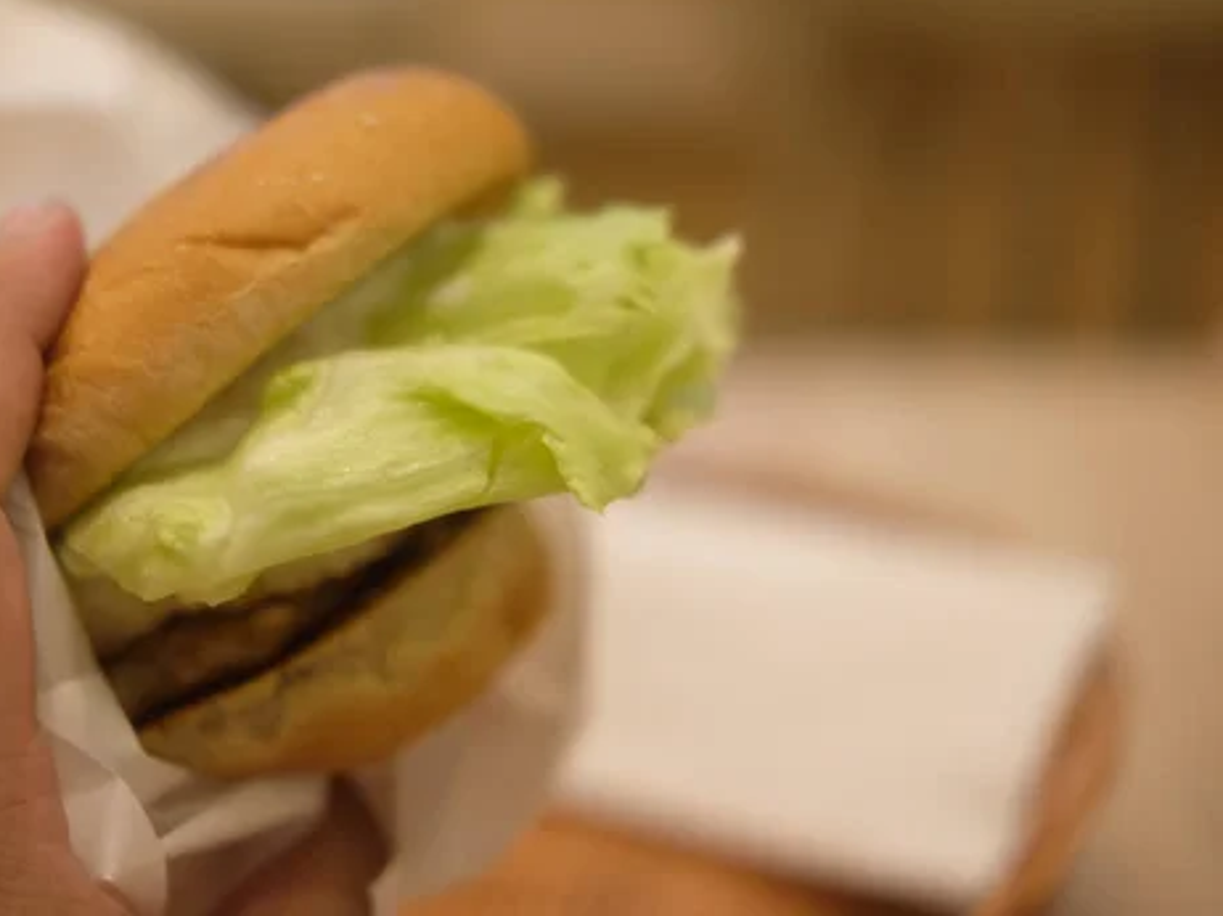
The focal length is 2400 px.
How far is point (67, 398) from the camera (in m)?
0.37
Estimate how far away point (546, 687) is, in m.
0.48
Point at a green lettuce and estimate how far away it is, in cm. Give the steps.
Position in the image: (432, 398)
Edges: (62, 562), (734, 266)
Size in the image = √((734 - 62)² + (562 - 266)²) = 734 px
True size ≈ 11.5 cm
Distance from the camera = focal length × true size / size in the image = 2400 × 11.5 / 734 = 37.6 cm
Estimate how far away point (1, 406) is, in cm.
35.7
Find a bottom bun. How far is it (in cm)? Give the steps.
Position in the image: (379, 663)
Edges: (189, 769), (549, 562)
Size in the image = √((549 - 189)² + (769 - 562)²) = 415 px
True size ≈ 6.7 cm
Distance from the camera = focal length × true size / size in the image = 2400 × 6.7 / 415 = 38.7 cm
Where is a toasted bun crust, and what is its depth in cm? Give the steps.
Position in the image: (255, 260)
Edges: (27, 461), (472, 86)
Size in the image = √((472 - 27)² + (461 - 86)²) = 582 px
True size ≈ 9.1 cm
Distance from the camera = focal length × true size / size in the image = 2400 × 9.1 / 582 = 37.5 cm
